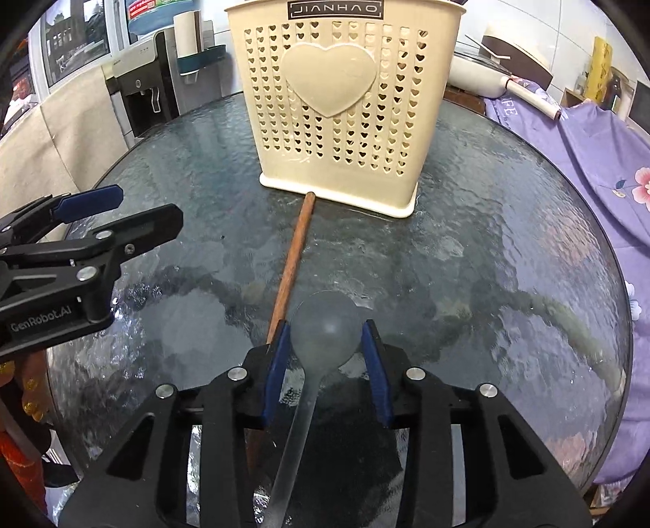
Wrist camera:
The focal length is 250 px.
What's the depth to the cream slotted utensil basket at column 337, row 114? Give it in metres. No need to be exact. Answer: 0.14 metres
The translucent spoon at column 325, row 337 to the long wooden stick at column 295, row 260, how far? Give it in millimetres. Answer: 54 millimetres
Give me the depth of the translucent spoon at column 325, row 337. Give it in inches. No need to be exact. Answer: 5 inches
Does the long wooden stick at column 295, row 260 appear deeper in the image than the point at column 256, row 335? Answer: Yes
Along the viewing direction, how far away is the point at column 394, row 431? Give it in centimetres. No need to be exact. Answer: 10 centimetres
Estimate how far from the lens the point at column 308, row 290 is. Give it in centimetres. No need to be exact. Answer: 15 centimetres
